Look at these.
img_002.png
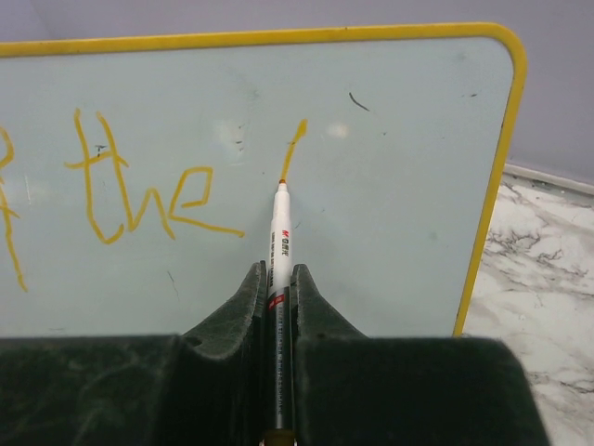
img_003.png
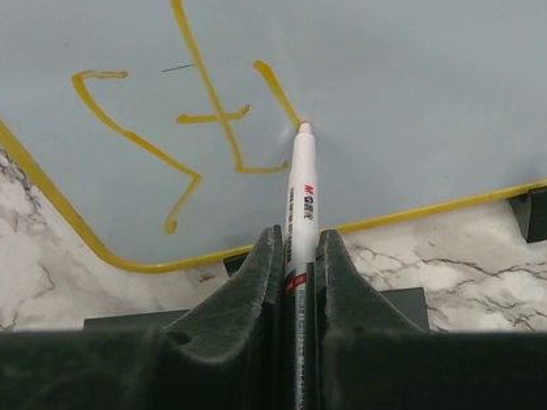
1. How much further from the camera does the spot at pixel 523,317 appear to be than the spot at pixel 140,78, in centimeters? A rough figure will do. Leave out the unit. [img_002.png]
19
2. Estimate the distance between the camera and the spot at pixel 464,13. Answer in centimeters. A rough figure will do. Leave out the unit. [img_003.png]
17
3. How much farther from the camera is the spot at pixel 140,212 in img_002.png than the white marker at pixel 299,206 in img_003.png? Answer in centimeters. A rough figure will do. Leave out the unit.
5
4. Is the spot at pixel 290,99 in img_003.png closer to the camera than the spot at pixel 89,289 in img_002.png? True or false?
true
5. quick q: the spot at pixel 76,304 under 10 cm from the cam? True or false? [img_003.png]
false
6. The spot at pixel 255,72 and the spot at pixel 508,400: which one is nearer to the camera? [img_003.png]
spot at pixel 508,400
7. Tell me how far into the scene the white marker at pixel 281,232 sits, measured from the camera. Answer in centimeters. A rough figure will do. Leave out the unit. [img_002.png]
16
